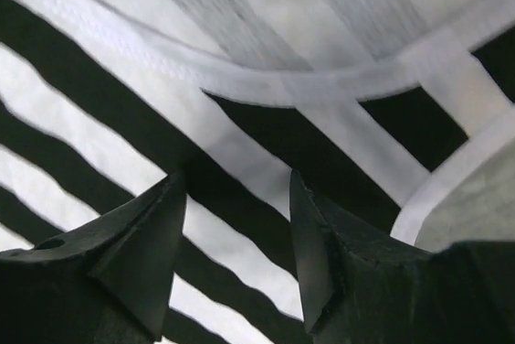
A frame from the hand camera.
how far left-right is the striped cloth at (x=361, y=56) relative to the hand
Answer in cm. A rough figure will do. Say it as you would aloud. Right five centimetres
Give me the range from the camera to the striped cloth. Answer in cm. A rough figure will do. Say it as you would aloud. Thirteen centimetres
